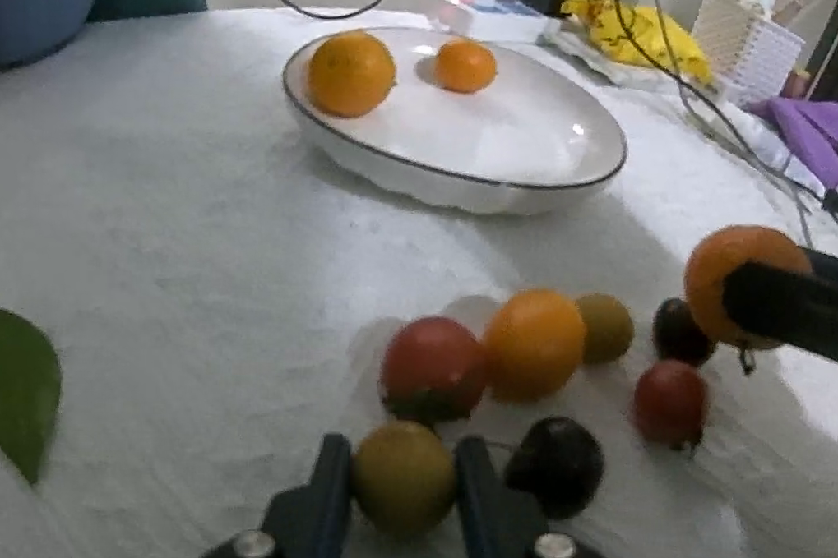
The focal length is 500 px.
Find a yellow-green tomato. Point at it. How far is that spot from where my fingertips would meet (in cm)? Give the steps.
Where the fingertips would meet: at (396, 457), depth ≈ 13.1 cm
Yellow-green tomato: at (404, 489), depth ≈ 10.5 cm
Forward = object depth − fingertip depth = 10.5 − 13.1 = -2.6 cm
Right of the fingertips ≈ 0.2 cm
Down from the fingertips ≈ 0.1 cm
Straight-line distance = √(forward² + right² + down²) = √((-2.6)² + 0.2² + 0.1²) = 2.6 cm
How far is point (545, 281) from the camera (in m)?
0.192
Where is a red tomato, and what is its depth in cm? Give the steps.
Position in the image: (434, 370)
Edge pixels: (380, 371), (485, 371)
Size in pixels = 485 − 380 = 105 px
True size ≈ 2.8 cm
Distance = focal length × true size / size in pixels = 500 × 2.8 / 105 = 13.3 cm
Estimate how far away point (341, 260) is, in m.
0.179
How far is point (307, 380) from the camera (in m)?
0.146
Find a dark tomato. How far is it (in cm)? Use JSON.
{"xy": [556, 464], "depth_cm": 12.0}
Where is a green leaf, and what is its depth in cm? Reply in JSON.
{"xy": [23, 389], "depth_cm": 12.1}
